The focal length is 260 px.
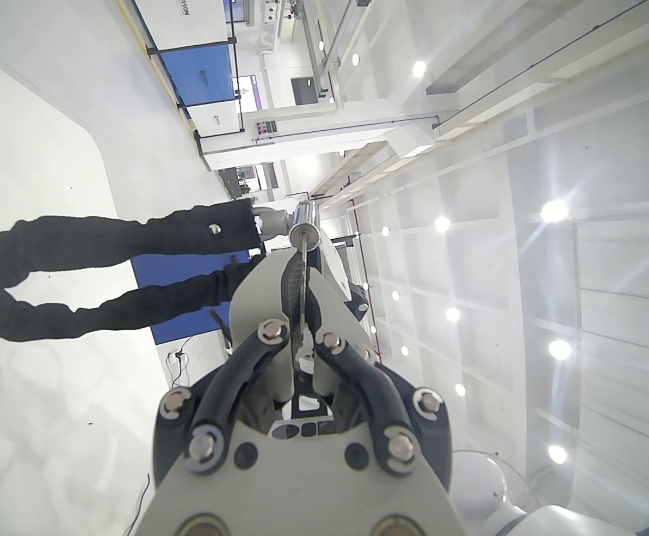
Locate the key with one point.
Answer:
[304, 268]

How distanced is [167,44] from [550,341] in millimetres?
5495

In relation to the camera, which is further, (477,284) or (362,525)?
(477,284)

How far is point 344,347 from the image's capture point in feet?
0.276

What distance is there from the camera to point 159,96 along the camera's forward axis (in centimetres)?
305.3

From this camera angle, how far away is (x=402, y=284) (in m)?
5.148

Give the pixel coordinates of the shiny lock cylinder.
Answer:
(305, 230)

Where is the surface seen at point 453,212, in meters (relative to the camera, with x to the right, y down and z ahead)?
(1.816, -0.775, 3.759)

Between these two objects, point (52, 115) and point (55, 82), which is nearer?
point (52, 115)

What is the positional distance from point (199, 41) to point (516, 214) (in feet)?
13.783

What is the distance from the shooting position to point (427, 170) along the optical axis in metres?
4.088

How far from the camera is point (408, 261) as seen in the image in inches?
188.32

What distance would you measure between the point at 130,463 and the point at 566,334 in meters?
3.643

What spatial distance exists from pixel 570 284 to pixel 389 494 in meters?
3.504

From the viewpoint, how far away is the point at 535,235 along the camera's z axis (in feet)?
9.281

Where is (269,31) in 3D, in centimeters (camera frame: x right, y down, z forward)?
(-109.3, -477.1, 504.0)

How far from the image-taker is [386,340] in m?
6.000

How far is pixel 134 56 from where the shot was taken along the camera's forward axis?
2.419m

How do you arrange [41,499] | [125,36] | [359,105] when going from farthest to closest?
1. [359,105]
2. [125,36]
3. [41,499]
